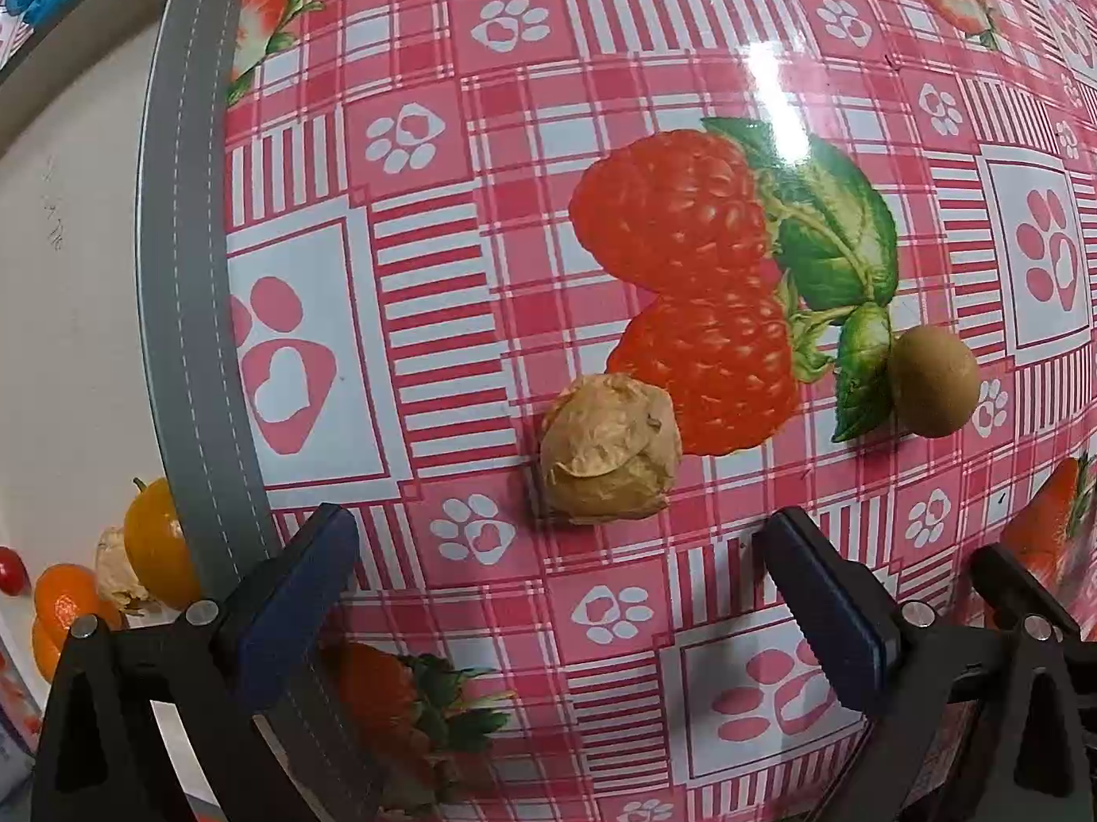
Operator: Suppose the smooth brown round fruit seen at x=934, y=381 and the wrinkled tan fruit seen at x=609, y=449 swapped spots. In the image, which side of the smooth brown round fruit seen at x=934, y=381 would the wrinkled tan fruit seen at x=609, y=449 then be on: left or right?
Robot: right
Operator: Which appears later when sweeping across the photo from left to right, the wrinkled tan fruit seen at x=609, y=449 or the smooth brown round fruit seen at x=934, y=381?
Robot: the smooth brown round fruit
Operator: Reading the picture downward from its upper edge, which comes last, the smooth brown round fruit seen at x=934, y=381 or the orange fruit seen at x=156, y=544?
Robot: the orange fruit
Operator: To move the grey-rimmed tray seen at x=183, y=301 toward the middle of the image, do I slide it right or left?
Robot: right
